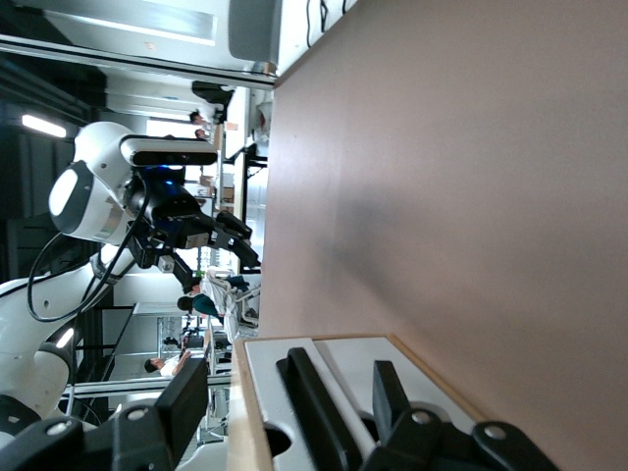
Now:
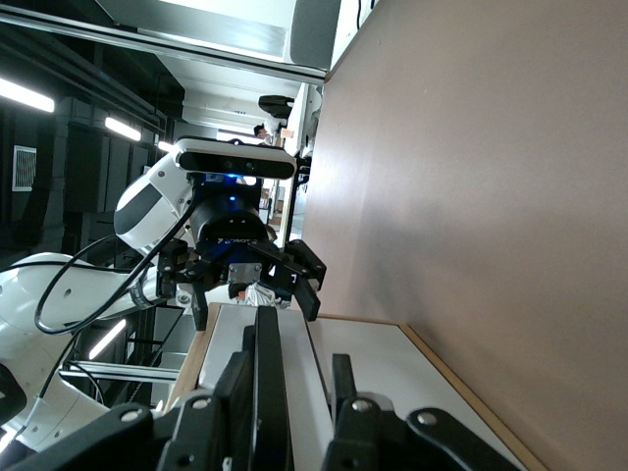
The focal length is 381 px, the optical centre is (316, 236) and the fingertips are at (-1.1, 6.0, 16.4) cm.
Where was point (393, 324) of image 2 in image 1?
[381, 335]
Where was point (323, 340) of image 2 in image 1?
[333, 358]
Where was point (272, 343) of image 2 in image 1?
[312, 374]
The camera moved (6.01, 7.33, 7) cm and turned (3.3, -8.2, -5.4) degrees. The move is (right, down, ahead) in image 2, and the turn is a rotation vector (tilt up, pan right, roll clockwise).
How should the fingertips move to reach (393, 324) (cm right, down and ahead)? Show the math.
Same point in image 1: (381, 335)
Lens distortion: small
Without the rotation = (381, 335) rotated by (-3.3, 8.2, 5.4) degrees = (429, 371)
Parallax in y = 371 - 324 = 47 px
Pixels from centre = 371 - 236 = 135 px
Depth = (focal length * move down - pixels from centre * move ahead) / parallax = (381 * 7.33 - 135 * 7) / 47 = (2792.73 - 945) / 47 = 1847.73 / 47 = 39.3 cm
Right of the camera = (x - centre x) * depth / focal length = (393 - 316) * 39.3 / 381 = 7.9 cm
Down from the camera = (y - centre y) * depth / focal length = (324 - 236) * 39.3 / 381 = 9.1 cm
Offset = (right, down, depth) - fingertips = (7.9, 9.1, 39.3) - (-1.1, 6.0, 16.4) = (9.0, 3.1, 22.9) cm
If I closed now, would that point be between the fingertips? no
